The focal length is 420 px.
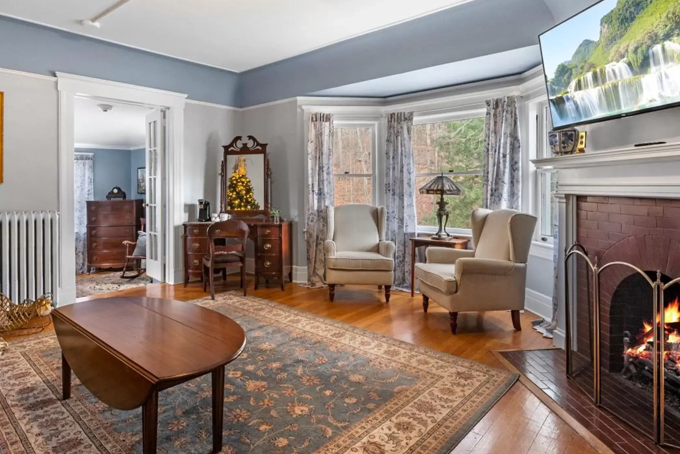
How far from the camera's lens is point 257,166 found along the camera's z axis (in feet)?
17.1

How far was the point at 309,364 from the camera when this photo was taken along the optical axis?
2812mm

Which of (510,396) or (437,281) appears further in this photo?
(437,281)

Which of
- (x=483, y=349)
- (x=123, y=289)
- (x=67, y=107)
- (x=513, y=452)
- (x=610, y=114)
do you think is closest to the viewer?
(x=513, y=452)

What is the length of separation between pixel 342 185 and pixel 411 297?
63.8 inches

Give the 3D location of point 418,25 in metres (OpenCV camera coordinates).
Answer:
(0.69, -1.81, 3.62)

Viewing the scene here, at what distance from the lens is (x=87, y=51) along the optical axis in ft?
12.8

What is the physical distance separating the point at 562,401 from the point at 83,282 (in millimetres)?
5378

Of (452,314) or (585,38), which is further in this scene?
(452,314)

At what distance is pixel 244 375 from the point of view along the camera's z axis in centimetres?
262

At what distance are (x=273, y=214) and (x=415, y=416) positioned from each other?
326 centimetres

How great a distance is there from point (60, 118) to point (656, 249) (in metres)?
4.81

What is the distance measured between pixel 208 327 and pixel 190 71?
3.78m

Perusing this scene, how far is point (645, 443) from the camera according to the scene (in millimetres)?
2056

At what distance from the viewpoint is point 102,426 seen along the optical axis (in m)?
2.04

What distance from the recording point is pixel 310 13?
3.35 m

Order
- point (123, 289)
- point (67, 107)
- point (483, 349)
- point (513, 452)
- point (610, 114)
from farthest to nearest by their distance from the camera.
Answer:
point (123, 289)
point (67, 107)
point (483, 349)
point (610, 114)
point (513, 452)

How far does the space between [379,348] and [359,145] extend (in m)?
2.80

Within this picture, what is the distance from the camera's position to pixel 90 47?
392 centimetres

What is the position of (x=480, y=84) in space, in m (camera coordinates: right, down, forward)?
(1.47, -1.51, 4.34)

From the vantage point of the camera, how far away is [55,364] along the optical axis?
2.69 meters

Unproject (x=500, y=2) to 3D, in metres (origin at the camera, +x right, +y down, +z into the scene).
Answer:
(1.23, -1.74, 3.14)

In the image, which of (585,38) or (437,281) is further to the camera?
(437,281)
